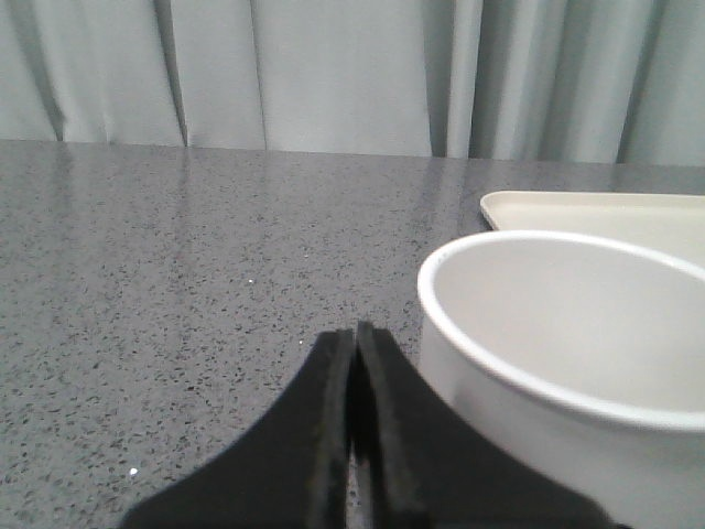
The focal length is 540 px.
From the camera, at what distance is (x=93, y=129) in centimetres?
57.9

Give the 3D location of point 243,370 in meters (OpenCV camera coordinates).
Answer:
(-0.050, 0.058, 0.247)

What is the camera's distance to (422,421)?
75mm

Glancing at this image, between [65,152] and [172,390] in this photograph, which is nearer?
[172,390]

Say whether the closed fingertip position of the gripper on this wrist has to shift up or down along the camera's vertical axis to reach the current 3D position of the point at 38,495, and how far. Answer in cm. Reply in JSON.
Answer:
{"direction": "down", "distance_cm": 5.1}

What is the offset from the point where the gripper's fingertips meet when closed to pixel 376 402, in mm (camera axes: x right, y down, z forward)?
(4, -9, -34)

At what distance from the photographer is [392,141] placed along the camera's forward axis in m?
0.59

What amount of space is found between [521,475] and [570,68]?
0.61 metres

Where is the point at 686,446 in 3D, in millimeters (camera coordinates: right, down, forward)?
(61, 37, 100)

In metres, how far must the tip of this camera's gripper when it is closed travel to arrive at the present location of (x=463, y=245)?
0.08

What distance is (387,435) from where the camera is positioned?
0.07m

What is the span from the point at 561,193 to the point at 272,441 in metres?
0.44

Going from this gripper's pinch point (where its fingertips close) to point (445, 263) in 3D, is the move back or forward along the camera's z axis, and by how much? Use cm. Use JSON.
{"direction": "forward", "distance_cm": 5.0}

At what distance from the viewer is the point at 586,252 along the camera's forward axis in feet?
0.60

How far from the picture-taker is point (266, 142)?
0.59 metres

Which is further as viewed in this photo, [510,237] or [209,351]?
[209,351]

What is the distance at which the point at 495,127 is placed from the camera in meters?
0.61

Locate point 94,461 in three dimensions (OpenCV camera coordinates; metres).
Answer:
(-0.093, 0.078, 0.196)

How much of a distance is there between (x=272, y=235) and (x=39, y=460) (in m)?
0.22

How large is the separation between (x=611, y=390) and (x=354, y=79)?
0.45 metres

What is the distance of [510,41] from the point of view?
56.9 centimetres

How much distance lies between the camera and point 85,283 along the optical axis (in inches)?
12.27

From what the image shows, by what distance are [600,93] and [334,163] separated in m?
0.29

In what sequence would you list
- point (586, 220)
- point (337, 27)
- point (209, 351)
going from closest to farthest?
point (209, 351), point (586, 220), point (337, 27)

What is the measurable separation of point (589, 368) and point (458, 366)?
0.08 m

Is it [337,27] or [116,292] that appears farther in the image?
[337,27]

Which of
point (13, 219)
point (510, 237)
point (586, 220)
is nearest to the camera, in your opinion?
point (510, 237)
